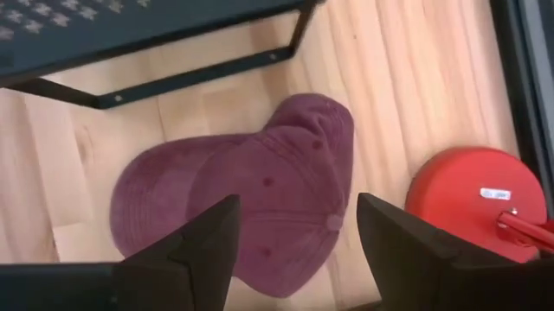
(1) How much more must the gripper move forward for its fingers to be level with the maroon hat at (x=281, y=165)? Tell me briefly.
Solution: Approx. 140 mm.
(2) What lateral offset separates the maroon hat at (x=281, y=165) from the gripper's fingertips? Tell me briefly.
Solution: About 4 mm to the left.
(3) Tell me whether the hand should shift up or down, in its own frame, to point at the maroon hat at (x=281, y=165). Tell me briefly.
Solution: Move down.
